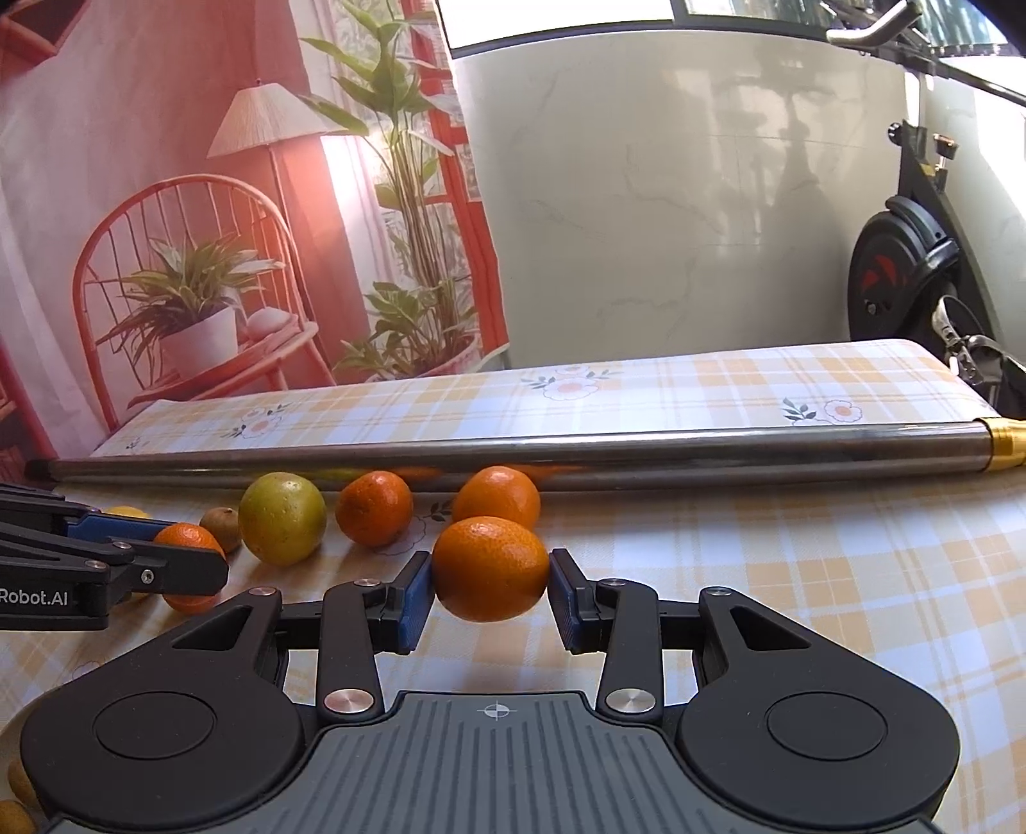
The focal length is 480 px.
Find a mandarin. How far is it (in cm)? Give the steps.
Location: (489, 566)
Endpoints: (490, 517), (490, 621)
Size in pixels = 621 − 517 = 104 px
Real size ≈ 3.0 cm
Distance from the camera = focal length × real size ÷ size in pixels = 480 × 3.0 ÷ 104 = 13.8 cm
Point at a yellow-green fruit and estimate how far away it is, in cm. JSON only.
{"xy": [283, 514], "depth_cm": 21.4}
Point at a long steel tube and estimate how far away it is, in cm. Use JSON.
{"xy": [810, 453], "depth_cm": 18.7}
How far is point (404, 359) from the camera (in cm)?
100.3
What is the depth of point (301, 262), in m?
0.773
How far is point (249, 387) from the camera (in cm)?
75.8
